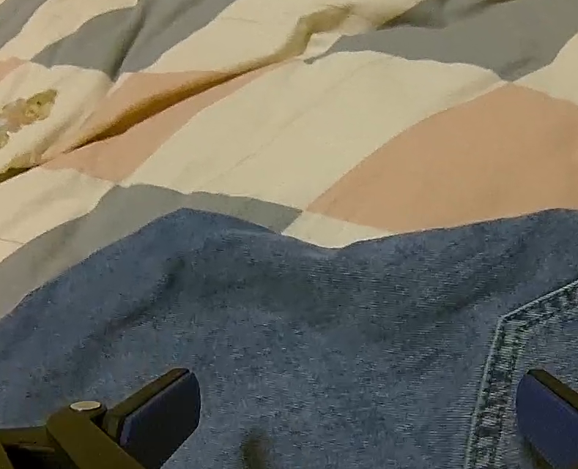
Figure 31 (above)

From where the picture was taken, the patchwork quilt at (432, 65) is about 11.6 in away.
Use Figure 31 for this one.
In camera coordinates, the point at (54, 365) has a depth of 8.8 in.
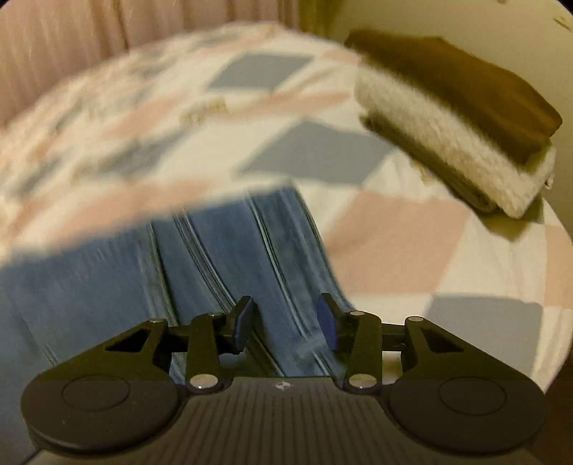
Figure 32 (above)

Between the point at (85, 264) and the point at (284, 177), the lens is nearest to the point at (85, 264).
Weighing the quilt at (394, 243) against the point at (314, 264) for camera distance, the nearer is the point at (314, 264).
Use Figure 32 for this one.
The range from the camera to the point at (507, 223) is 8.9 in.
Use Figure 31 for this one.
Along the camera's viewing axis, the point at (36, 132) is 14.8 in out.
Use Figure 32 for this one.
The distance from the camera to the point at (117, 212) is 10.0 in.
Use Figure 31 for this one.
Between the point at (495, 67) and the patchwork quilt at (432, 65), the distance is 1.5 in.
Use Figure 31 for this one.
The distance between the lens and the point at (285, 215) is 10.1 in.
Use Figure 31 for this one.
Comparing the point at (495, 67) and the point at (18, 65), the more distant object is the point at (18, 65).
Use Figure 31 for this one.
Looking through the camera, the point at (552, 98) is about 10.7 in away.
